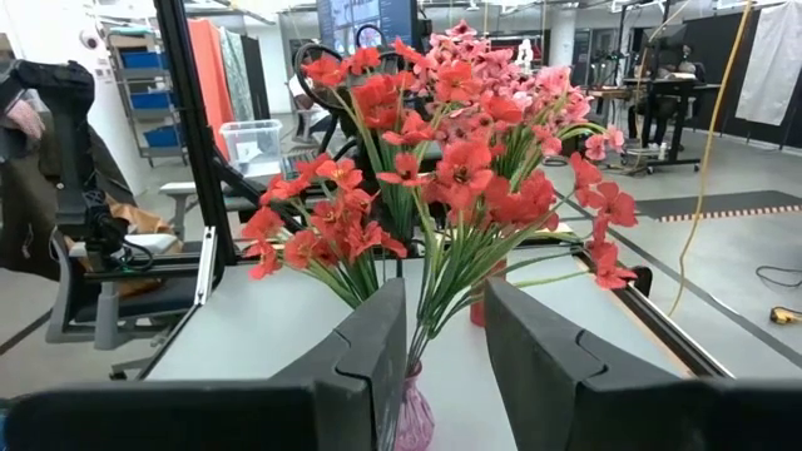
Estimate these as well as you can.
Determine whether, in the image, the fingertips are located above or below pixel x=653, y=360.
Above.
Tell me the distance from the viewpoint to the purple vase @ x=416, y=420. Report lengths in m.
0.41m.
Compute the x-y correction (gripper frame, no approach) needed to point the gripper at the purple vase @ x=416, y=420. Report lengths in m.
Left 0.00m, then down 0.27m.
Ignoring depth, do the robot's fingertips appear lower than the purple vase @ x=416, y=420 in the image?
No.
